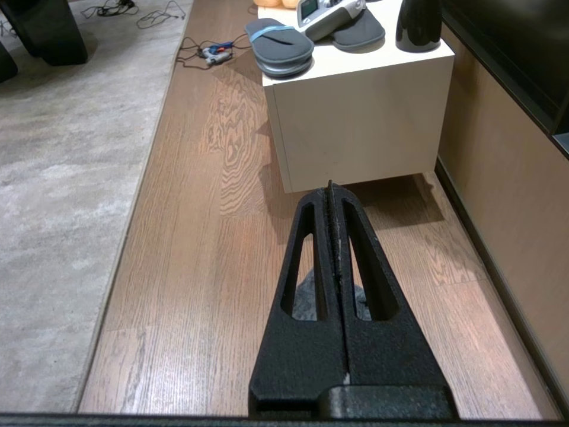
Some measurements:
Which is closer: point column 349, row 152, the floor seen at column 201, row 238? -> point column 349, row 152
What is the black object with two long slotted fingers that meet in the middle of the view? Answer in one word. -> Gripper
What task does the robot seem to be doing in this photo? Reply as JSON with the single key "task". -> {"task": "picking up or carrying a grey item near the floor"}
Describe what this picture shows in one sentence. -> A black two-fingered gripper points over a wood-look floor towards a white cabinet with slippers and other items on top, with a grey floor area to the left.
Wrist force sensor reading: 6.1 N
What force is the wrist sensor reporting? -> 6.1 N
